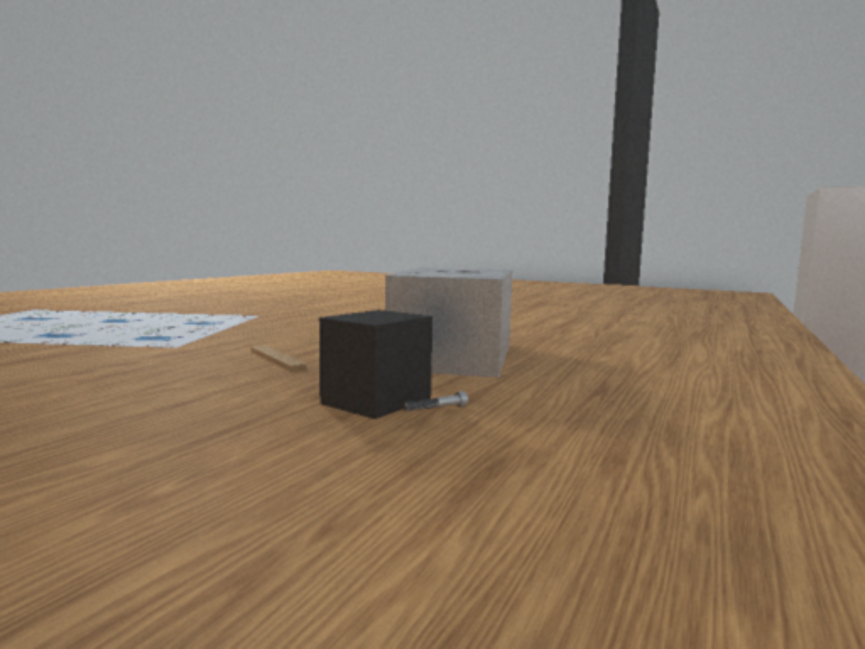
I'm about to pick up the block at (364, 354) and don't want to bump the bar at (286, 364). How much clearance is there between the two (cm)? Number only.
7.7

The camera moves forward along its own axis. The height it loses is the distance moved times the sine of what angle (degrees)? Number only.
9

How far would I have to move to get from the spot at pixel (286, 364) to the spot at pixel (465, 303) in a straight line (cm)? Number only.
14.5

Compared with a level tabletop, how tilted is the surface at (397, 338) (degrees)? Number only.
90

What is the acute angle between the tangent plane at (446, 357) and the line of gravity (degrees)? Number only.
0

